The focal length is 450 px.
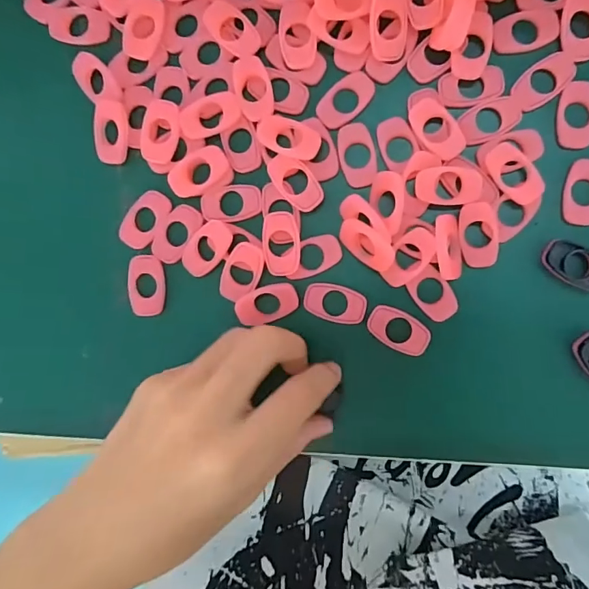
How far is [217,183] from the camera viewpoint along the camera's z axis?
0.773 ft

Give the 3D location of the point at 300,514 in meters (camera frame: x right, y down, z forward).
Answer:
(0.006, 0.153, 0.332)

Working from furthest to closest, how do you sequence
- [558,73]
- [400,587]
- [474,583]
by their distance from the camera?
1. [400,587]
2. [474,583]
3. [558,73]

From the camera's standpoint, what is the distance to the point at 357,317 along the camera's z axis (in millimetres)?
230

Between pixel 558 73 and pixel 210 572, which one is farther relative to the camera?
pixel 210 572

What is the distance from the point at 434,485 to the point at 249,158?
0.953 feet

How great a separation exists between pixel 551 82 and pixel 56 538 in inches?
11.79

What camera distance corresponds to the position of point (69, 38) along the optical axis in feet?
0.803

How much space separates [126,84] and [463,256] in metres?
0.199

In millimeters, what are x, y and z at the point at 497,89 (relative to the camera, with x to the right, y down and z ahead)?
(101, -102, 205)

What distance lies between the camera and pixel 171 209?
0.247 m

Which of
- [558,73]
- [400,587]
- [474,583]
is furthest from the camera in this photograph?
[400,587]

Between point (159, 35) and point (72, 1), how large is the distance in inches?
2.13

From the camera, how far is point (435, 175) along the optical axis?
21.1 centimetres

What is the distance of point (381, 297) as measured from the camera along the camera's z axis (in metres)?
0.230

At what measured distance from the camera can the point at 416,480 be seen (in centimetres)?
36.6

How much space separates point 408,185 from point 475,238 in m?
0.044

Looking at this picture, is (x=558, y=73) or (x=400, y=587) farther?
(x=400, y=587)

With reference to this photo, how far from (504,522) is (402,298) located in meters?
0.227

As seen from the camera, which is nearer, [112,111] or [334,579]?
[112,111]

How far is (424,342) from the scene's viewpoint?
8.80 inches

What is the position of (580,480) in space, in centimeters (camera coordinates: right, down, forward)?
(22.6, 14.6, 34.2)

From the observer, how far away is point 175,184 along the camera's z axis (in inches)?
9.36
